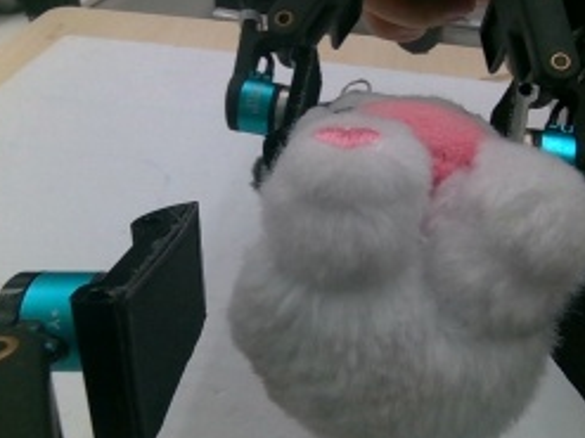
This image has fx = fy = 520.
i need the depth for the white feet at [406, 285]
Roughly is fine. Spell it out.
Two inches.
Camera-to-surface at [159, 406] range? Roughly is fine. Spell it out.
Four inches.
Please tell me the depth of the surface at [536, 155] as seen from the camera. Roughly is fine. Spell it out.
Two inches.
